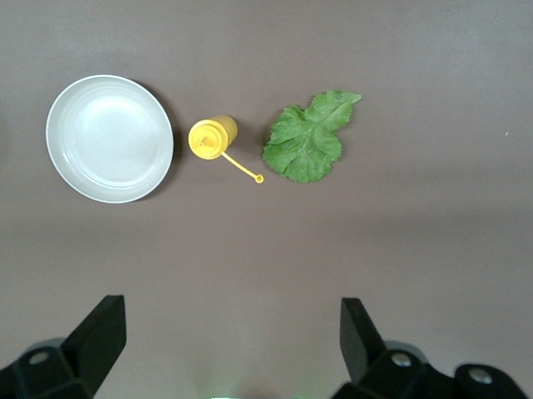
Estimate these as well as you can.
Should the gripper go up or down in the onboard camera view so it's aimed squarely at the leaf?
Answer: Up
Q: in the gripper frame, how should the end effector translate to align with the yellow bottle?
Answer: 43 millimetres left, then 72 millimetres up
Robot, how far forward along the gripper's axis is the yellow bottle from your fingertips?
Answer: 280 millimetres
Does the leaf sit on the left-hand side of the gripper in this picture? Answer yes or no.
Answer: No
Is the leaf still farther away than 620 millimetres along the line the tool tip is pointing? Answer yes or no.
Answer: No
